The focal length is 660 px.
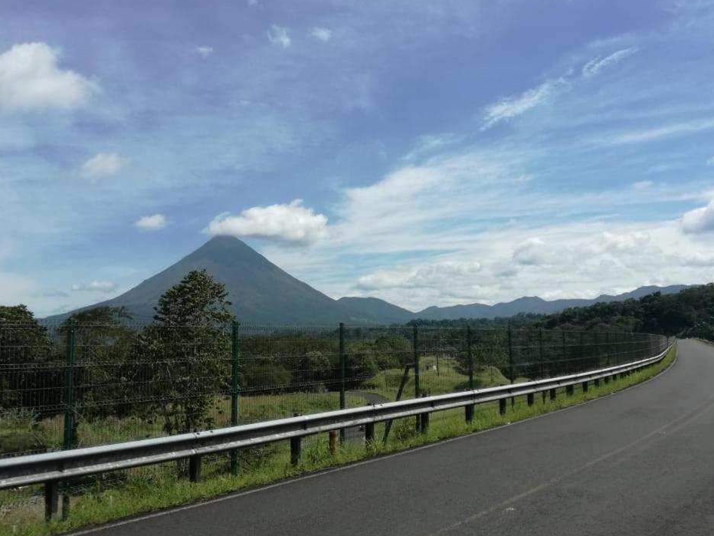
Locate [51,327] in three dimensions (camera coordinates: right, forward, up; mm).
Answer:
(-3588, 7861, -698)

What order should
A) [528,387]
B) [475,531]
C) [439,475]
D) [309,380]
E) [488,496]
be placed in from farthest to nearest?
[528,387] > [309,380] > [439,475] > [488,496] > [475,531]

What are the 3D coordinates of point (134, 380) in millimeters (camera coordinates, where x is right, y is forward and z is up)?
(-3073, 9210, -1561)

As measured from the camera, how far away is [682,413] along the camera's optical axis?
15.2 metres

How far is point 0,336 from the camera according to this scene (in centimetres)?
787

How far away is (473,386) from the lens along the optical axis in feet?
55.4

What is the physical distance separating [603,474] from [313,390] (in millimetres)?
5093

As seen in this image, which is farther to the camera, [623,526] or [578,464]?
[578,464]

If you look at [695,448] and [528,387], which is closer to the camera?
[695,448]

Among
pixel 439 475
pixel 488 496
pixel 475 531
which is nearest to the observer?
pixel 475 531

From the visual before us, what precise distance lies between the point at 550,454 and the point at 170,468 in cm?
571

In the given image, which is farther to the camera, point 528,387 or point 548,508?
point 528,387

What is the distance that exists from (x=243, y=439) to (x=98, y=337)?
239cm

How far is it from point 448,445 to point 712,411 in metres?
7.93

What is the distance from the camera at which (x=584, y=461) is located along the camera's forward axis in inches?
374

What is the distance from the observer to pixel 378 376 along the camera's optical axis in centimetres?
1356

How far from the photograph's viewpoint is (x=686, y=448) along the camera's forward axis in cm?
1043

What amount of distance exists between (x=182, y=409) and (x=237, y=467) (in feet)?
3.96

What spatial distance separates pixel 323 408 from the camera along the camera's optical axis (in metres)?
12.2

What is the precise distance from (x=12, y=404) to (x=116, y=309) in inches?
953

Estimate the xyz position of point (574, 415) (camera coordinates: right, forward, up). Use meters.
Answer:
(5.13, 15.48, -3.50)

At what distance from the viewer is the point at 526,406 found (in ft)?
56.4

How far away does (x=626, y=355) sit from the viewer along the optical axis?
3212 cm
